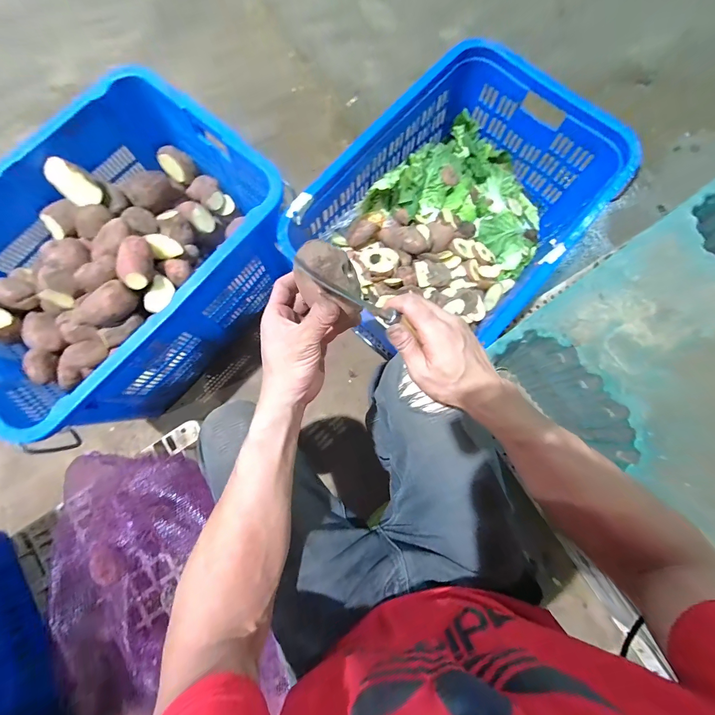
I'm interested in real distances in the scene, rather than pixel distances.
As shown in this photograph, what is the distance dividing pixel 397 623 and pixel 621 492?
10.87 inches

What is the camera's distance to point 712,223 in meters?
0.58

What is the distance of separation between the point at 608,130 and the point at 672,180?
639mm

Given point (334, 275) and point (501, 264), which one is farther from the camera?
point (501, 264)

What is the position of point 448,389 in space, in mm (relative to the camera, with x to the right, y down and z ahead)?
(92, 32, 327)

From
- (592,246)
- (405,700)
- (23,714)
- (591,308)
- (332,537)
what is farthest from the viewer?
(592,246)

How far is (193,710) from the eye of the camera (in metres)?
0.22

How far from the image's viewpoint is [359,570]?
0.43 meters

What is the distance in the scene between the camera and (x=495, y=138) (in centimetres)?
83.3

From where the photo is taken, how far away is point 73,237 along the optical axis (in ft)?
2.34

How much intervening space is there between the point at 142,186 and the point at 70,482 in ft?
2.23

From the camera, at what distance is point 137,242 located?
66.2cm

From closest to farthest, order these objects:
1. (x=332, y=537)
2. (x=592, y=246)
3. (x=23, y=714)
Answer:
(x=332, y=537), (x=23, y=714), (x=592, y=246)

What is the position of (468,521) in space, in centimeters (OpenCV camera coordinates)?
(14.1, 20.8, 41.0)

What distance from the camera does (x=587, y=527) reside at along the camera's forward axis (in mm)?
318

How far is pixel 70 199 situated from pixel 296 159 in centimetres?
72.2

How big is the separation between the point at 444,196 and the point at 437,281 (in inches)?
10.07

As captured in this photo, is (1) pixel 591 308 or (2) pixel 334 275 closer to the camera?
(2) pixel 334 275

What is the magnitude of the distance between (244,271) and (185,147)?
0.36m

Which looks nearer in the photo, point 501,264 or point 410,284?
point 410,284

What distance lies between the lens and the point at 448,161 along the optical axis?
804 millimetres

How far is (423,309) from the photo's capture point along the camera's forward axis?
32.0 cm

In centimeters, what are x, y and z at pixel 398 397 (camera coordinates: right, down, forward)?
(5.5, 5.4, 43.4)
